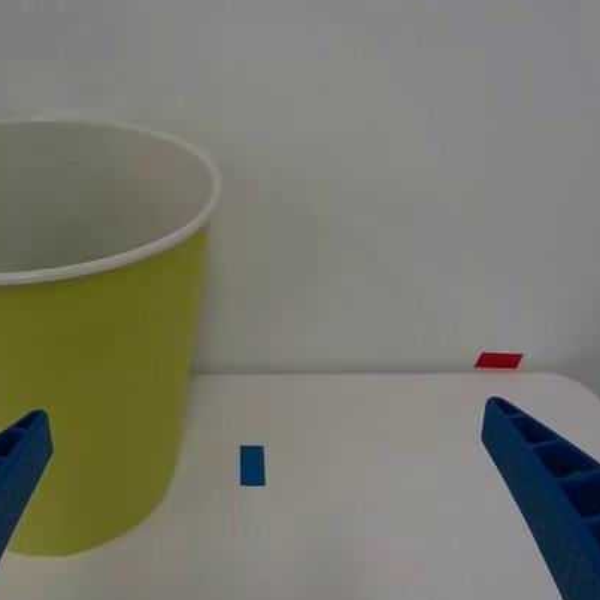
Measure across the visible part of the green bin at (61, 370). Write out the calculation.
True span: about 28.5 cm
Edge pixels: (66, 121), (66, 554)
Span in pixels = 554 - 121 = 433 px
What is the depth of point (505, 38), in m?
0.410
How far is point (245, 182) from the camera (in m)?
0.446
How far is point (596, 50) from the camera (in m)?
0.420
